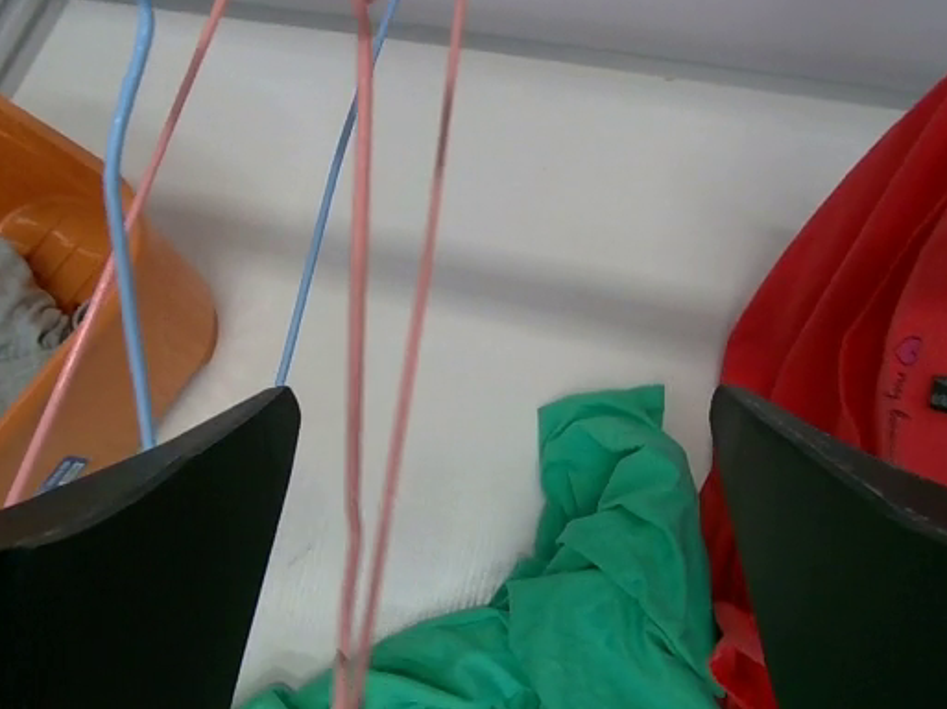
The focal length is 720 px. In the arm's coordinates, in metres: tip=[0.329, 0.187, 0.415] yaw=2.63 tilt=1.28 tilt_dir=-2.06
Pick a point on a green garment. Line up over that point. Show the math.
Green garment: pixel (582, 663)
Going straight down, the gripper lands at: (547, 561)
Gap right in the picture ~ 0.021 m
Gap up in the picture ~ -0.062 m
Picture right, in the arm's axes = (cos(yaw), sin(yaw)) = (cos(2.63), sin(2.63)) = (-0.872, 0.490)
Picture up, in the arm's axes = (-sin(yaw), cos(yaw)) = (-0.490, -0.872)
Move = gap right * picture right + gap up * picture up = 0.021 * (-0.872, 0.490) + (-0.062) * (-0.490, -0.872) = (0.012, 0.064) m
Goal = tip + move = (0.329, 0.187) + (0.012, 0.064) = (0.341, 0.251) m
Distance to move = sqrt(0.012**2 + 0.064**2) = 0.065 m
Lined up before the move (within 0.02 m)? 0.065 >= 0.02, so no
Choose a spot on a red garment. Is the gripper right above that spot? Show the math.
Red garment: pixel (885, 300)
Going straight down, the gripper lands at: (547, 561)
Gap right in the picture ~ 0.173 m
Gap up in the picture ~ 0.107 m
Picture right, in the arm's axes = (cos(yaw), sin(yaw)) = (cos(2.63), sin(2.63)) = (-0.872, 0.490)
Picture up, in the arm's axes = (-sin(yaw), cos(yaw)) = (-0.490, -0.872)
Move = gap right * picture right + gap up * picture up = 0.173 * (-0.872, 0.490) + 0.107 * (-0.490, -0.872) = (-0.203, -0.009) m
Goal = tip + move = (0.329, 0.187) + (-0.203, -0.009) = (0.126, 0.178) m
Distance to move = sqrt((-0.203)**2 + (-0.009)**2) = 0.203 m
Lined up (within 0.02 m)? 0.203 >= 0.02, so no
